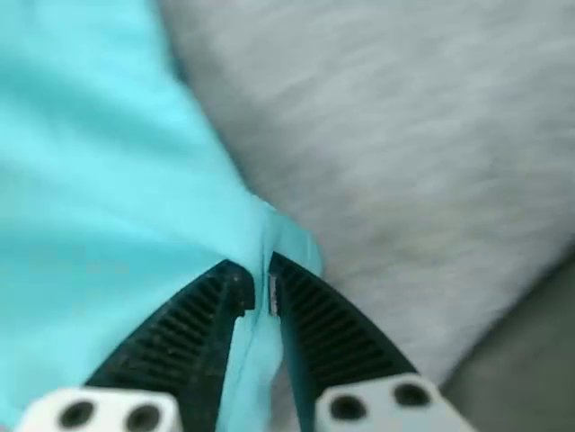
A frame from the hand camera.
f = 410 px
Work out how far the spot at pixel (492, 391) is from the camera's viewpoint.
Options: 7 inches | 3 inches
7 inches

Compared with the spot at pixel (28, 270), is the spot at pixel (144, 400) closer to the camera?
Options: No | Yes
Yes

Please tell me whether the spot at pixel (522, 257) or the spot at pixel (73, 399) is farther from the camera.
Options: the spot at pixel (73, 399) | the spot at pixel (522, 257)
the spot at pixel (522, 257)

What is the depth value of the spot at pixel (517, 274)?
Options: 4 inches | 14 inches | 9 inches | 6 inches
6 inches

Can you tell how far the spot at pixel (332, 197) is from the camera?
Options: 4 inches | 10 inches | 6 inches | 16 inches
6 inches

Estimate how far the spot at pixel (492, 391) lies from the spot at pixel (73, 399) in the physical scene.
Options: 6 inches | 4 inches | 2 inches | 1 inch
6 inches

